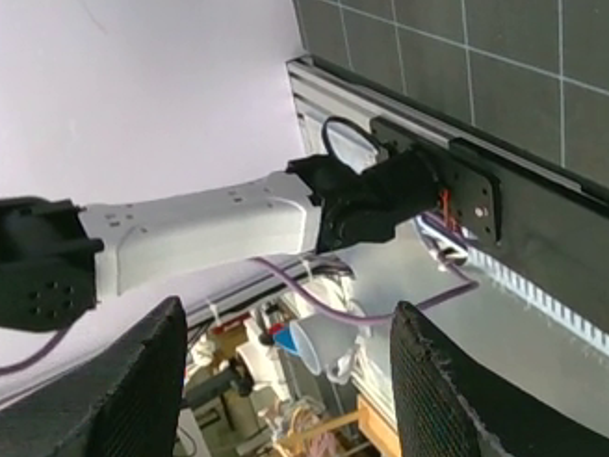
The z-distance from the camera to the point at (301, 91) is 92.5 centimetres.
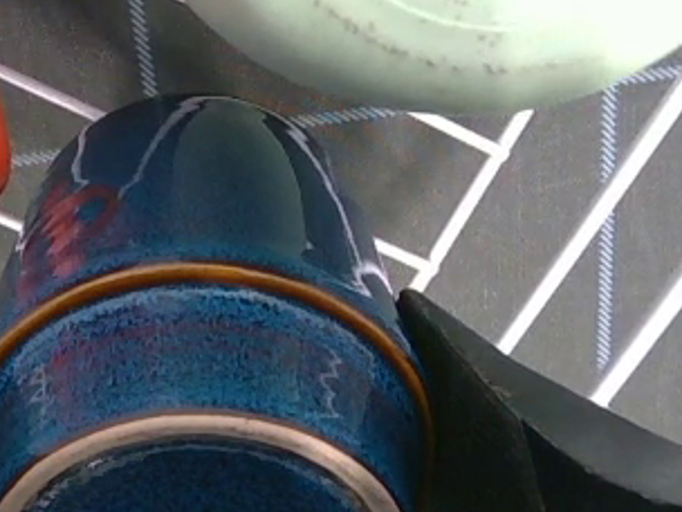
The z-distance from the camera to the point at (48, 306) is 9.8 centimetres.
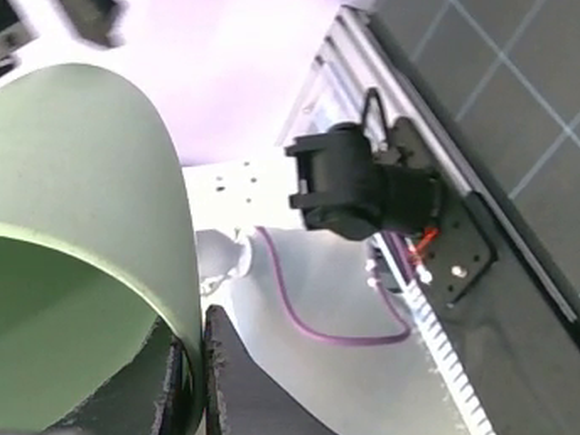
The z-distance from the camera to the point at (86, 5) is 20.3 centimetres.
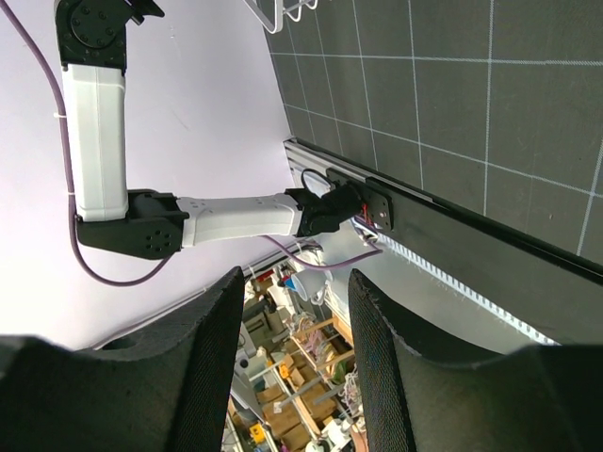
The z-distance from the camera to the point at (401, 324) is 8.6 centimetres.
